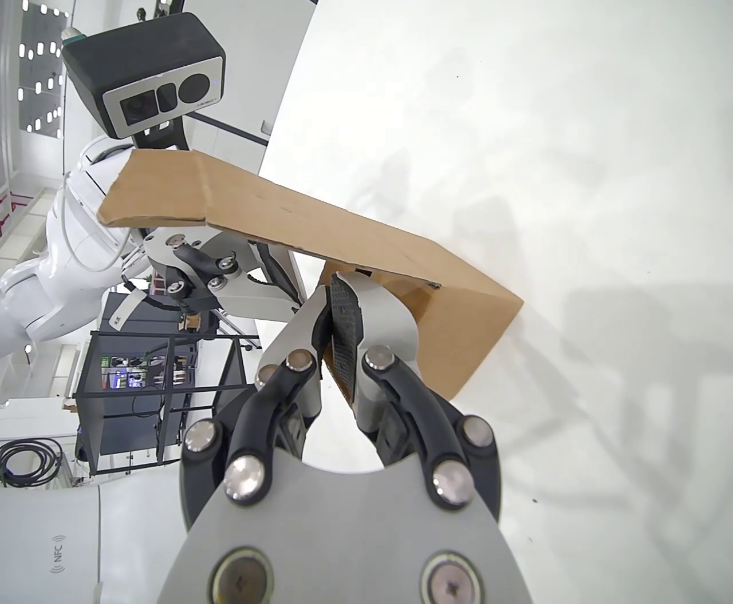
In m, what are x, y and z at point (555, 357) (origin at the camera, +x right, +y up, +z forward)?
(0.101, -0.036, 0.135)

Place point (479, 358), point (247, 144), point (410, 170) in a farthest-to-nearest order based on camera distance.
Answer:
point (247, 144) → point (410, 170) → point (479, 358)

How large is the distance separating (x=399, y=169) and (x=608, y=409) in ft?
0.733

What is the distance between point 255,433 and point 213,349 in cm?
354.3

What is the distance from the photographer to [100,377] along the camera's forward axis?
1.248m

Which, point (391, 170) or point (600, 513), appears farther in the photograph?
point (391, 170)

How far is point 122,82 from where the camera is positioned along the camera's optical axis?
11.6cm

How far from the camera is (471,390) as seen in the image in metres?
0.170

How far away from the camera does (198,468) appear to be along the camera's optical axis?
2.40 inches

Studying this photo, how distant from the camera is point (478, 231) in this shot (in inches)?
7.01

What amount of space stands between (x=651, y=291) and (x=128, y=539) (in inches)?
20.23

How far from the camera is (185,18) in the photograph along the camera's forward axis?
13.3 centimetres

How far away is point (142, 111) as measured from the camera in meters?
0.136

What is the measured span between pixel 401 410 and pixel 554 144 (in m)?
0.167

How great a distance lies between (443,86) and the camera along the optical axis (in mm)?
215

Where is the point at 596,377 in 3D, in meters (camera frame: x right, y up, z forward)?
(0.112, -0.042, 0.120)

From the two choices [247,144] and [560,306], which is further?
[247,144]

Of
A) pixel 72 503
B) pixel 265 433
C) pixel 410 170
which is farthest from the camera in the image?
pixel 72 503

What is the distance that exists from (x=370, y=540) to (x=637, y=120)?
0.194 meters

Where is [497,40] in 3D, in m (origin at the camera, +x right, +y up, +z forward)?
(0.099, 0.173, 0.179)

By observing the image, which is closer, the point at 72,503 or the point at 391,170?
the point at 391,170

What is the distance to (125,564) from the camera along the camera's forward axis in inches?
10.27

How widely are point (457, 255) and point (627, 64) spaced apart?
0.131 metres
